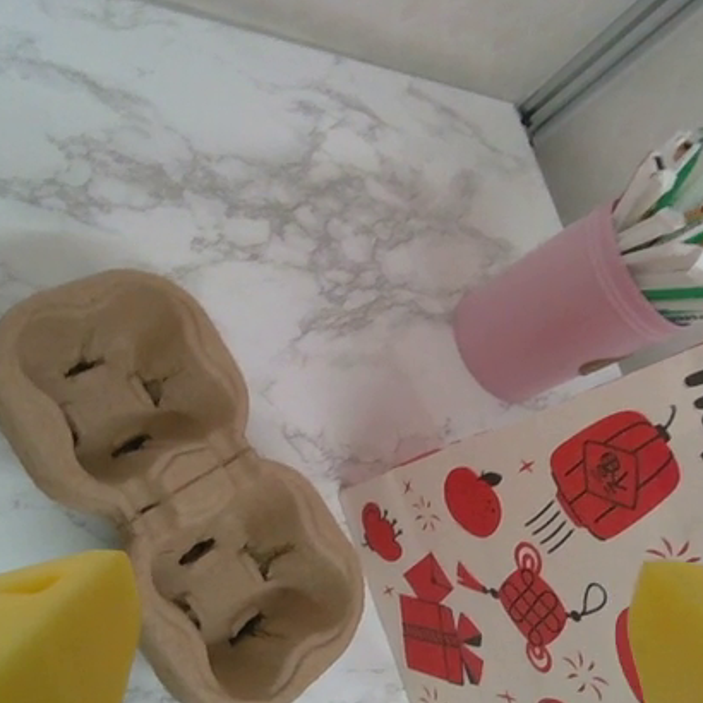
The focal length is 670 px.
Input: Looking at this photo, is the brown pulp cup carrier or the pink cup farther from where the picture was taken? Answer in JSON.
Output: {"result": "pink cup"}
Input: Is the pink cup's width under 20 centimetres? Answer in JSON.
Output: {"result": true}
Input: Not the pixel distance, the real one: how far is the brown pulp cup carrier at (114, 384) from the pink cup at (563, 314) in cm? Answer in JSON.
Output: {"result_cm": 30.3}
